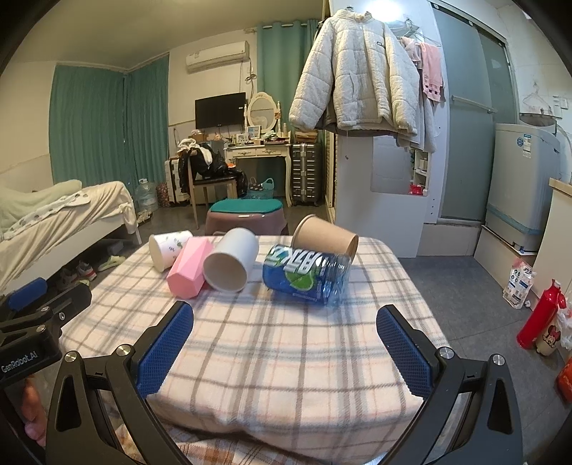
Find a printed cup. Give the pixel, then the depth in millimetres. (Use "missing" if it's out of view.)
(168, 247), 358 millimeters
